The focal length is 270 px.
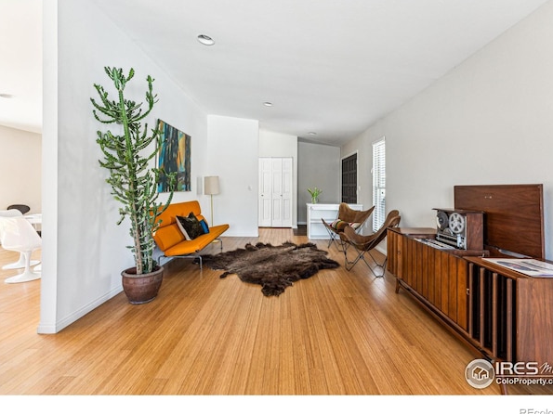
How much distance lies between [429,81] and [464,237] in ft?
7.24

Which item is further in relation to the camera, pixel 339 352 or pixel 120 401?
pixel 339 352

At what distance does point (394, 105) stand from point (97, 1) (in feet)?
13.3

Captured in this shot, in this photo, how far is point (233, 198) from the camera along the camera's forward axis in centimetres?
671

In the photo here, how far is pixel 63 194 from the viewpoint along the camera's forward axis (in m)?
2.32

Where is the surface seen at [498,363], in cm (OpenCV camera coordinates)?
(132, 93, 159)

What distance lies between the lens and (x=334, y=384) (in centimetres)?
161

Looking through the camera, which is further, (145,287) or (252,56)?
(252,56)

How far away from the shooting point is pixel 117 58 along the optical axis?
9.99 ft

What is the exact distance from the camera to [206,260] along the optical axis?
14.7 feet

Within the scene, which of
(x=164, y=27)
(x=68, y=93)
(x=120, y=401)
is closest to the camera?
(x=120, y=401)

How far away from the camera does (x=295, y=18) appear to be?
2437 millimetres

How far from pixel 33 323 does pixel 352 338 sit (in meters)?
2.72

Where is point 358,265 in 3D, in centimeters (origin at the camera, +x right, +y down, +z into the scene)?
(128, 91, 424)

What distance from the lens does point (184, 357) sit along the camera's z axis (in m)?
1.89

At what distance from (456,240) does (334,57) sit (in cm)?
229

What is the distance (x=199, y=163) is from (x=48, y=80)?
12.3 ft

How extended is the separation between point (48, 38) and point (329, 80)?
2988 mm

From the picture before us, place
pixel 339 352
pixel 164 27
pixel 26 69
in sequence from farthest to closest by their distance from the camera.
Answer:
pixel 26 69
pixel 164 27
pixel 339 352

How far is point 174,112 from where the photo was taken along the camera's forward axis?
15.1 ft

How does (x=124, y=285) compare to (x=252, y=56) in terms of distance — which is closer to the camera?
(x=124, y=285)

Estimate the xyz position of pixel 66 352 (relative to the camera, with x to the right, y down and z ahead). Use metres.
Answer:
(-1.49, 1.03, 1.96)

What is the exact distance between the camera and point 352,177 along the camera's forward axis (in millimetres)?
7584
